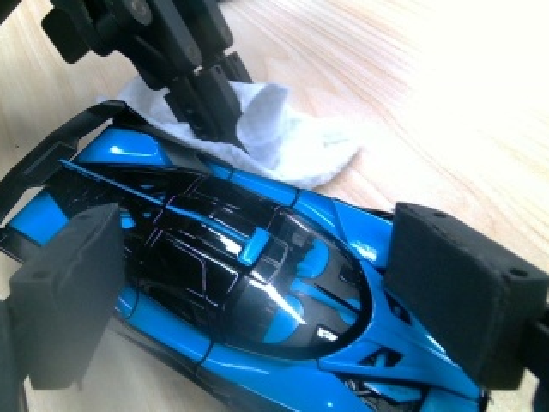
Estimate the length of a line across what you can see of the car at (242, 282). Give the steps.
Physical span: about 6.3 cm
Endpoints: (201, 383), (283, 184)
Span in pixels = sqrt((283 - 201)^2 + (383 - 184)^2) = 215 px
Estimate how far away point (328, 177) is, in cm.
14.8
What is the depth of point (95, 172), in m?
0.119
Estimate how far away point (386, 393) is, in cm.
8.6
